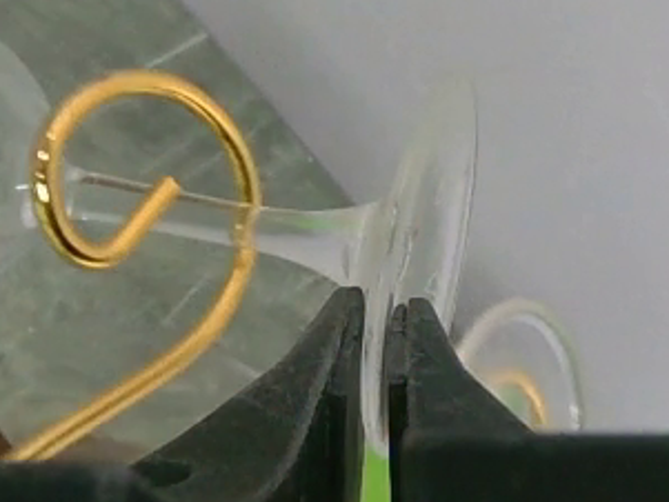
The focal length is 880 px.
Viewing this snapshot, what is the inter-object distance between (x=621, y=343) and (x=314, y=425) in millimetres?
495

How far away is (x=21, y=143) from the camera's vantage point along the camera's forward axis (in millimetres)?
176

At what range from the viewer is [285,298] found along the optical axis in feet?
1.75

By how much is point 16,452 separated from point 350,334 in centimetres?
32.2

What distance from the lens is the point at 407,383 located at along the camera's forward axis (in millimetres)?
101

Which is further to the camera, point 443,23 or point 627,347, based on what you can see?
point 627,347

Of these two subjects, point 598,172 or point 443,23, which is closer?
point 443,23

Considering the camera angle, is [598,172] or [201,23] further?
[201,23]

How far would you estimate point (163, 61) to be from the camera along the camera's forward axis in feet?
1.55

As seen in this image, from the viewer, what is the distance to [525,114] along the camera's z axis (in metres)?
0.43

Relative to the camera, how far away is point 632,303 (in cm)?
51.0

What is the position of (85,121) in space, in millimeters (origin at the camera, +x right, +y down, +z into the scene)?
(-122, -65, 442)

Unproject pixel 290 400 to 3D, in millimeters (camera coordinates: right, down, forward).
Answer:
(-5, 16, 97)

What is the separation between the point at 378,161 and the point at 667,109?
0.622ft

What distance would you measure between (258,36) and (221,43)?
0.096 ft

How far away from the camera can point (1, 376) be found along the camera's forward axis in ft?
1.36

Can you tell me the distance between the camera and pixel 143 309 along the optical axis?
0.47 m
